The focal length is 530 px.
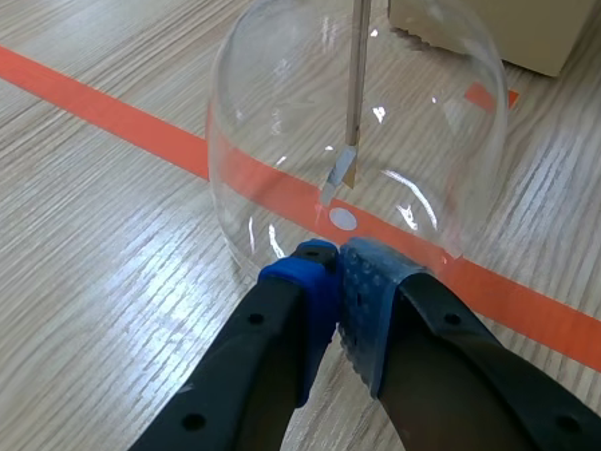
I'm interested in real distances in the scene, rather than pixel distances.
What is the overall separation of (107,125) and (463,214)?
0.553 feet

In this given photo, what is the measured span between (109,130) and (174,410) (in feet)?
0.650

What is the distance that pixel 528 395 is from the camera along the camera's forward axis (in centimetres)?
8.1

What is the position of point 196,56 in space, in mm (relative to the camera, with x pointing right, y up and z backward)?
(-57, 92, -288)

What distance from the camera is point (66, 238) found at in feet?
0.679

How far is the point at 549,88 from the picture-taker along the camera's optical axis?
0.270m

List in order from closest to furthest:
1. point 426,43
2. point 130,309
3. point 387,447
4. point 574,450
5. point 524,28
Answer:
point 574,450 → point 426,43 → point 387,447 → point 130,309 → point 524,28

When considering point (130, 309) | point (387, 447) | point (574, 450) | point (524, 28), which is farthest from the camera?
point (524, 28)

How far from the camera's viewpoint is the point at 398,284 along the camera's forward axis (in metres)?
0.115

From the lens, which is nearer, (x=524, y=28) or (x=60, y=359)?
(x=60, y=359)

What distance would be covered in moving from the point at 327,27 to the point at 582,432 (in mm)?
99

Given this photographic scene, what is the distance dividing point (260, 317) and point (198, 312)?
0.085 metres

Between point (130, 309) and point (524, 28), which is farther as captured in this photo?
point (524, 28)

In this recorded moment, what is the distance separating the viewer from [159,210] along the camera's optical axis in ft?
0.710

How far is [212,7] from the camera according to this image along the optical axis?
12.71 inches

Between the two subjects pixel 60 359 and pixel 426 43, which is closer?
pixel 426 43

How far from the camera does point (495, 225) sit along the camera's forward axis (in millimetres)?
212

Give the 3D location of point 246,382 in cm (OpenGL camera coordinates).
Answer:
(-0.9, -2.6, -8.6)

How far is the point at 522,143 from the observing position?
0.800 feet

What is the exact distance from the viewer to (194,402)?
81mm

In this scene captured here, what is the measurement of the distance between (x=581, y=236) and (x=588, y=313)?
37mm

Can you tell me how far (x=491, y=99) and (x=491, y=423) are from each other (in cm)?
10.1

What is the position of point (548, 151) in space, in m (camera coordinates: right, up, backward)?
(0.113, 0.034, -0.240)
